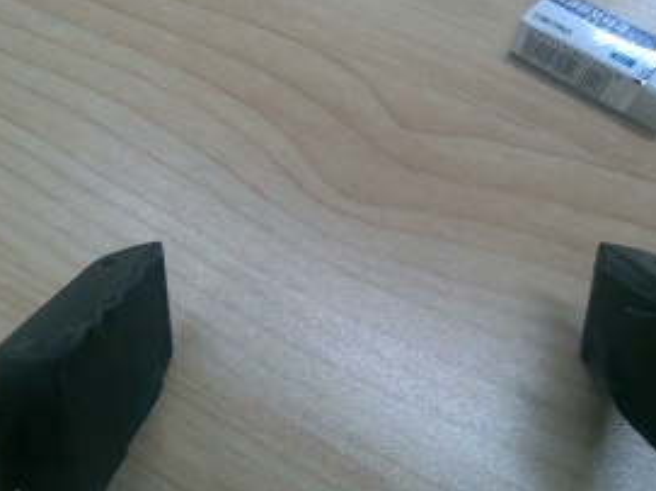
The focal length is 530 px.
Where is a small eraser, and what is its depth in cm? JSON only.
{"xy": [603, 54], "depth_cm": 12.5}
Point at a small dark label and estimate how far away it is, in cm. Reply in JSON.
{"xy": [579, 6], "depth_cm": 13.2}
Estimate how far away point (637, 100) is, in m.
0.125
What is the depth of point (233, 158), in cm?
12.5
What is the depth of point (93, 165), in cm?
12.4
